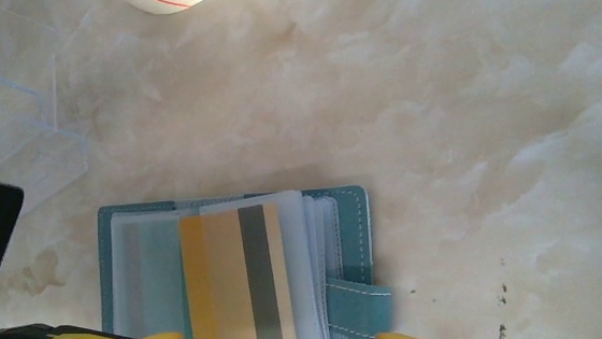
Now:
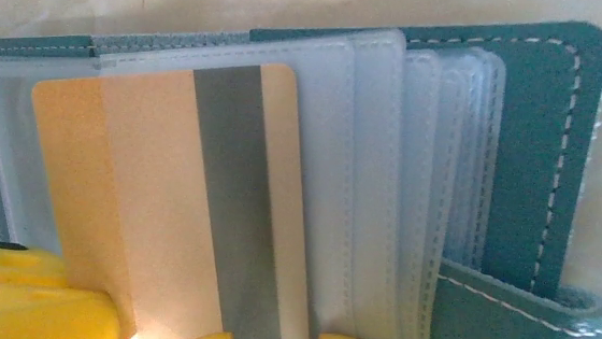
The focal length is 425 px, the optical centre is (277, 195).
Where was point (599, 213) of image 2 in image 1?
[385, 256]
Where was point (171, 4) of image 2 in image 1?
[213, 184]
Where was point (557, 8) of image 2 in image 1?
[356, 182]
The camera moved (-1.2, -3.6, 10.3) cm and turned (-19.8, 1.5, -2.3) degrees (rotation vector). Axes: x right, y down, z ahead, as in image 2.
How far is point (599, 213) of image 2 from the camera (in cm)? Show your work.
In image 1: (385, 256)
Lens distortion: small
Corrected for the turn = (385, 256) rotated by (19.8, -1.5, 2.3) degrees = (374, 112)
Disparity in x = 374 - 599 = -225 px
Pixels from centre = 374 - 277 = 97 px
Depth = (focal length * move right - pixels from centre * move ahead) / disparity = (425 * (-1.2) - 97 * 10.3) / (-225) = (-510 - 999.1) / (-225) = -1509.1 / (-225) = 6.7 cm
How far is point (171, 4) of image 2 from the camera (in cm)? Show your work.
In image 1: (213, 184)
Lens distortion: small
Corrected for the turn = (213, 184) rotated by (19.8, -1.5, 2.3) degrees = (200, 26)
Disparity in x = 200 - 171 = 29 px
Pixels from centre = 200 - 277 = -77 px
Depth = (focal length * move right - pixels from centre * move ahead) / disparity = (425 * (-1.2) - (-77) * 10.3) / 29 = (-510 - (-793.1)) / 29 = 283.1 / 29 = 9.8 cm
